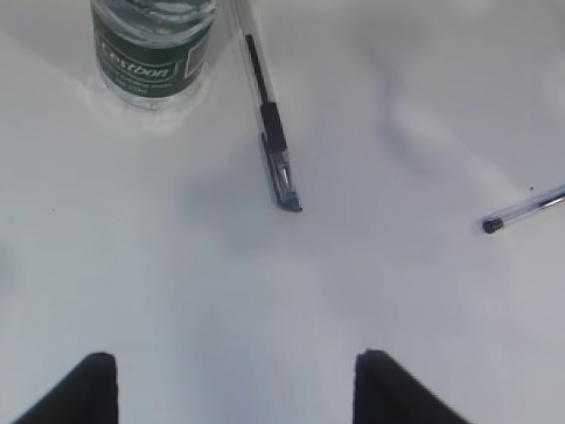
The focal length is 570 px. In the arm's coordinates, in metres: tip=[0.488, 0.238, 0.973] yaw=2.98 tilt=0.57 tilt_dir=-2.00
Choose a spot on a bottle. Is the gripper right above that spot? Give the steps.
Bottle: pixel (151, 40)
Where the gripper would land: (169, 365)
Error right in the picture ≈ -0.017 m
Error up in the picture ≈ 0.144 m
Picture right, in the arm's axes = (cos(yaw), sin(yaw)) = (cos(2.98), sin(2.98)) = (-0.987, 0.161)
Picture up, in the arm's axes = (-sin(yaw), cos(yaw)) = (-0.161, -0.987)
Move = error right × picture right + error up × picture up = -0.017 × (-0.987, 0.161) + 0.144 × (-0.161, -0.987) = (-0.006, -0.145) m
Target = tip + move = (0.488, 0.238) + (-0.006, -0.145) = (0.482, 0.093) m
Distance to move = √((-0.006)² + (-0.145)²) = 0.145 m
Lined up (within 0.02 m)? 0.145 ≥ 0.02, so no
